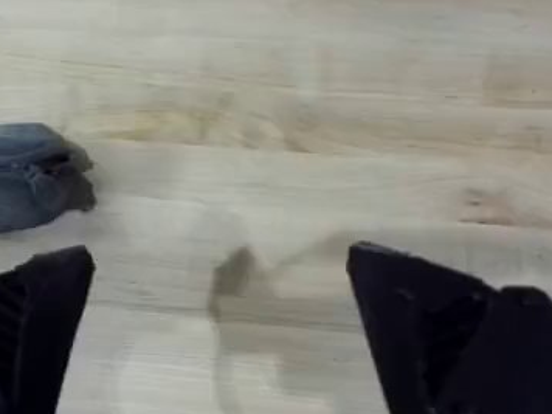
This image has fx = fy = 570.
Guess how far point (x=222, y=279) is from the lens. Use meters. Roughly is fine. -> ~0.44 m
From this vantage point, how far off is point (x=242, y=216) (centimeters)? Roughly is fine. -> ~45 cm
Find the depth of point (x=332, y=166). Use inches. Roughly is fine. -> ~18 in
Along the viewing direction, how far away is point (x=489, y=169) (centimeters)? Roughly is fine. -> ~45 cm
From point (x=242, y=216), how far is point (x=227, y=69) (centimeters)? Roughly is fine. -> ~12 cm
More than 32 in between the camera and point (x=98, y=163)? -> no
